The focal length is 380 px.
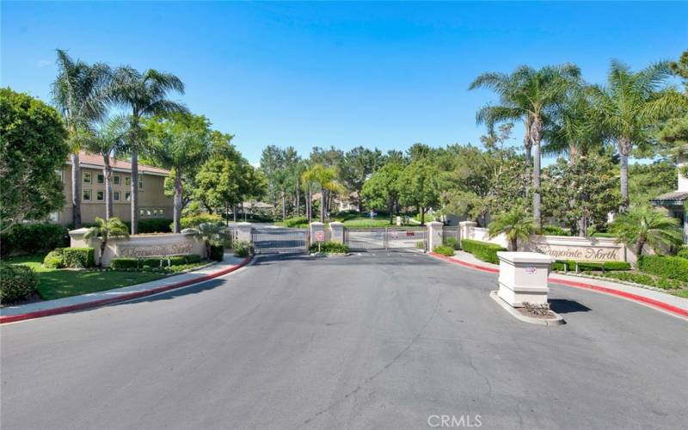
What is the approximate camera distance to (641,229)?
57.6 ft

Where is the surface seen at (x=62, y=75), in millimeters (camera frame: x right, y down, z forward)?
(-16949, -8410, 23109)

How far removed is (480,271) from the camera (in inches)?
773

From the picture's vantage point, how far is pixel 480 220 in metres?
45.1

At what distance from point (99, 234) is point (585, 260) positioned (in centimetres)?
2378

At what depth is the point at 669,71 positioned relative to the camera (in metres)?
20.9

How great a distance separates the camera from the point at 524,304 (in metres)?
10.9

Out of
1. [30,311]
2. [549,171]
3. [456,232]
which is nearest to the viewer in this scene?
[30,311]

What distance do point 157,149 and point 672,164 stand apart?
141 ft

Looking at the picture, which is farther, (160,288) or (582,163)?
(582,163)

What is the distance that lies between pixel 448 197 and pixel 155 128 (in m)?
36.5

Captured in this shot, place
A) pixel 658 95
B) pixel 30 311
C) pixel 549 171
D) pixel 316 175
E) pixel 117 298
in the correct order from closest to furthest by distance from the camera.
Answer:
pixel 30 311, pixel 117 298, pixel 658 95, pixel 549 171, pixel 316 175

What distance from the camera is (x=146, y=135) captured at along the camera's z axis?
24.8 meters

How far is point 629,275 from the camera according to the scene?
1667cm

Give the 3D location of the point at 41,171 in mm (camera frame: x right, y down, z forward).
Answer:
(-10227, -1469, 12992)

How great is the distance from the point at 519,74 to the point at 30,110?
23968 mm

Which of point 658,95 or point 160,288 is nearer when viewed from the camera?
point 160,288

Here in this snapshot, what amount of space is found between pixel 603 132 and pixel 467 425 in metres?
23.4

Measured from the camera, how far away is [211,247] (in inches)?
864

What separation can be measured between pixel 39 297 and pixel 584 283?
19846 mm

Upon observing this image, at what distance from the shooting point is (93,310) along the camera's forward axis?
11.1 m

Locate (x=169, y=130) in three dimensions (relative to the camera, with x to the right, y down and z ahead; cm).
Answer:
(-2124, -1033, 4684)
